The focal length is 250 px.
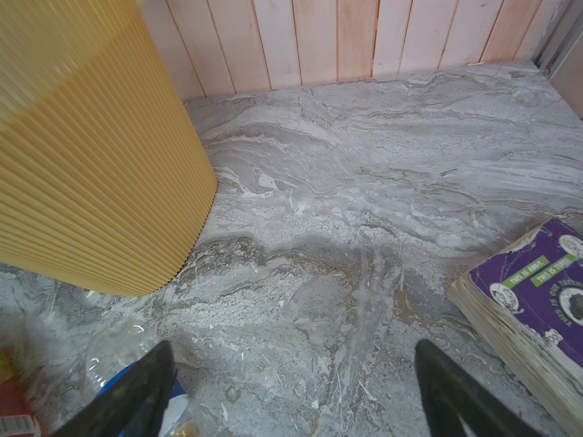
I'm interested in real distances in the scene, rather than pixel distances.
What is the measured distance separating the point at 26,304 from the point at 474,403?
0.455m

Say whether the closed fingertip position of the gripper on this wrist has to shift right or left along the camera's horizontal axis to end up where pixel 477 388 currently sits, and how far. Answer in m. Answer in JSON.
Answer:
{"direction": "right", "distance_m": 0.053}

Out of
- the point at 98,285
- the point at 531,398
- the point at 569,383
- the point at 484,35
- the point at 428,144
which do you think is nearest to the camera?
the point at 569,383

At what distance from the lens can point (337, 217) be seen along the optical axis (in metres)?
0.300

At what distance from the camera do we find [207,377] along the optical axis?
0.234 m

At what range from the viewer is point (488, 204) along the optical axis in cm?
27.5

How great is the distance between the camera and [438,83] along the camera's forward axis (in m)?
0.397

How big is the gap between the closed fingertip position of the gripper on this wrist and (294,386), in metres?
0.153

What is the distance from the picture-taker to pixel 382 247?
271 millimetres

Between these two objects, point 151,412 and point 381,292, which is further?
point 381,292

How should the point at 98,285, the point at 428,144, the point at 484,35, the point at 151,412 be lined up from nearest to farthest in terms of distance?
the point at 151,412
the point at 98,285
the point at 428,144
the point at 484,35

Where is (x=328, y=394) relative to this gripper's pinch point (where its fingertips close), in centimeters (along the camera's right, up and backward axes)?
(3.2, -9.3, -11.6)

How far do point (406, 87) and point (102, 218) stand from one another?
0.453 metres

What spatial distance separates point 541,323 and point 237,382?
0.830 feet

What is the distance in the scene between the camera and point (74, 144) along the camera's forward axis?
0.163 m

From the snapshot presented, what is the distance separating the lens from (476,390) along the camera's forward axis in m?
0.069

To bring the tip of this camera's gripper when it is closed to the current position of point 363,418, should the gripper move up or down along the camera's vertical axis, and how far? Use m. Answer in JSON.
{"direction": "down", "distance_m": 0.102}

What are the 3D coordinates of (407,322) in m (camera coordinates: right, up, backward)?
(0.108, -0.091, -0.229)

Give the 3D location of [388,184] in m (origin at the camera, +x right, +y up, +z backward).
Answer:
(0.124, 0.041, -0.312)

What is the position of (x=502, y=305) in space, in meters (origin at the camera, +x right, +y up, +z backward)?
(0.167, -0.065, -0.194)

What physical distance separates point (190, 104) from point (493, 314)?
54.8cm

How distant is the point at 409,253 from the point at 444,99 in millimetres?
263

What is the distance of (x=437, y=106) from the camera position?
37.1 centimetres

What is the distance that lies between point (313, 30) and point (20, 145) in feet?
1.428

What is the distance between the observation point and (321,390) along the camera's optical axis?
0.701ft

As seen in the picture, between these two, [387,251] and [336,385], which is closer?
[336,385]
